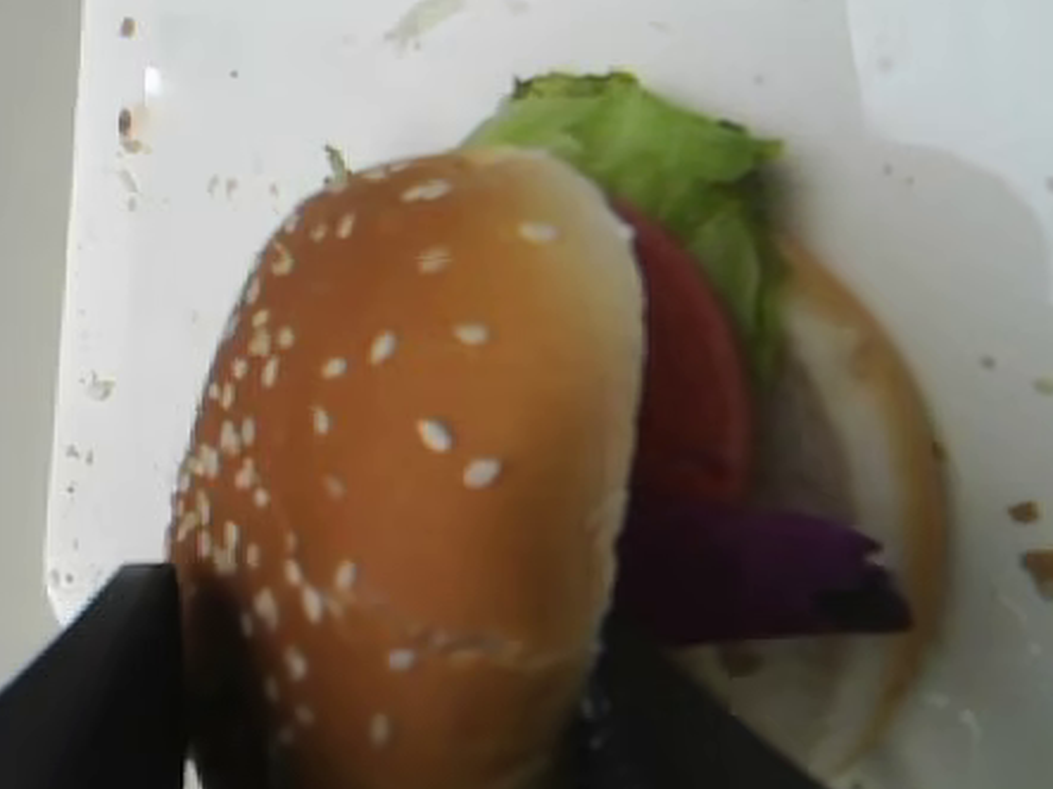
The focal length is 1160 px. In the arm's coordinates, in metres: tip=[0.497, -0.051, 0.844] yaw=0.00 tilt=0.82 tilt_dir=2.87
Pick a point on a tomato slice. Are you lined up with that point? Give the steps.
Tomato slice: pixel (688, 388)
Spot straight below the gripper: (356, 658)
Error right in the picture: about 0.014 m
Error up in the picture: about 0.024 m
Picture right, in the arm's axes = (cos(yaw), sin(yaw)) = (cos(0.00), sin(0.00)) = (1.000, 0.000)
Picture up, in the arm's axes = (-sin(yaw), cos(yaw)) = (0.000, 1.000)
Move = error right * picture right + error up * picture up = 0.014 * (1.000, 0.000) + 0.024 * (0.000, 1.000) = (0.014, 0.024) m
Target = tip + move = (0.497, -0.051) + (0.014, 0.024) = (0.511, -0.027) m
Length of the move = sqrt(0.014^2 + 0.024^2) = 0.028 m
Lined up (within 0.02 m)? 0.028 >= 0.02, so no
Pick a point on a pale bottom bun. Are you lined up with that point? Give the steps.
Pale bottom bun: pixel (864, 493)
Spot straight below the gripper: (356, 658)
Error right in the picture: about 0.028 m
Error up in the picture: about 0.012 m
Picture right, in the arm's axes = (cos(yaw), sin(yaw)) = (cos(0.00), sin(0.00)) = (1.000, 0.000)
Picture up, in the arm's axes = (-sin(yaw), cos(yaw)) = (0.000, 1.000)
Move = error right * picture right + error up * picture up = 0.028 * (1.000, 0.000) + 0.012 * (0.000, 1.000) = (0.028, 0.012) m
Target = tip + move = (0.497, -0.051) + (0.028, 0.012) = (0.525, -0.039) m
Length of the move = sqrt(0.028^2 + 0.012^2) = 0.030 m
Lined up (within 0.02 m)? 0.030 >= 0.02, so no
